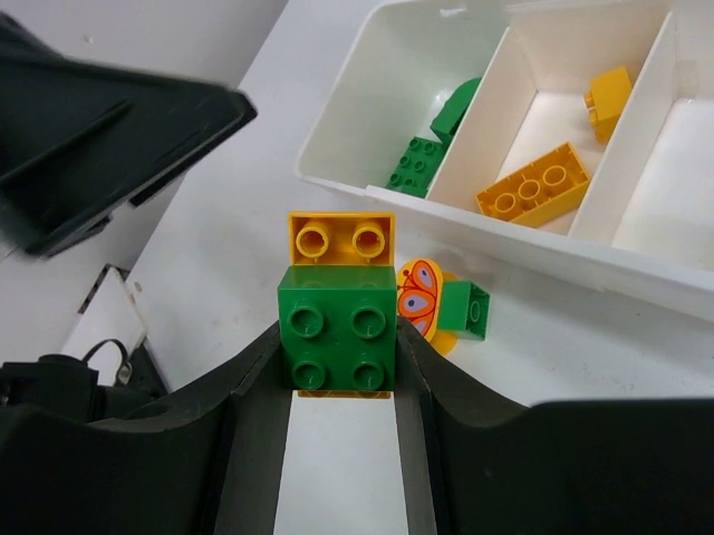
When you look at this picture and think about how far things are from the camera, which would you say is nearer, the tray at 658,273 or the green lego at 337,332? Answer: The green lego
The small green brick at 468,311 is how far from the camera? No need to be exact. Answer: 10 in
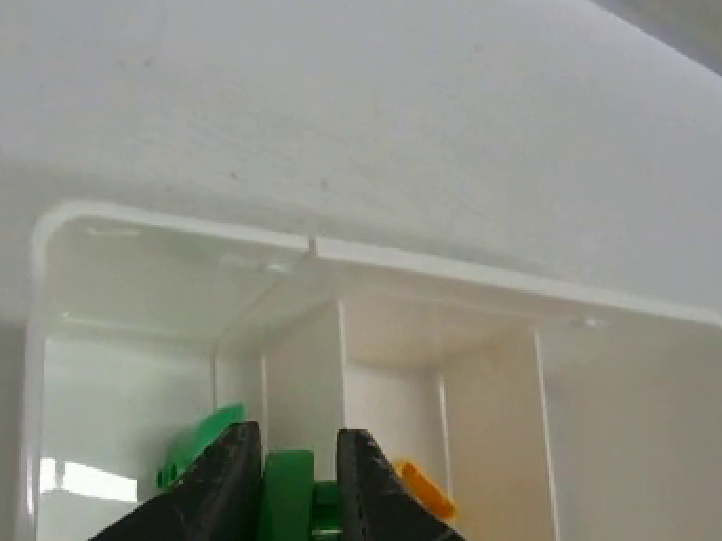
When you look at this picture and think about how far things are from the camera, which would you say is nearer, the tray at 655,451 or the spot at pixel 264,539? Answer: The spot at pixel 264,539
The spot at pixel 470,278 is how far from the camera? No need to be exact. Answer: 11 in
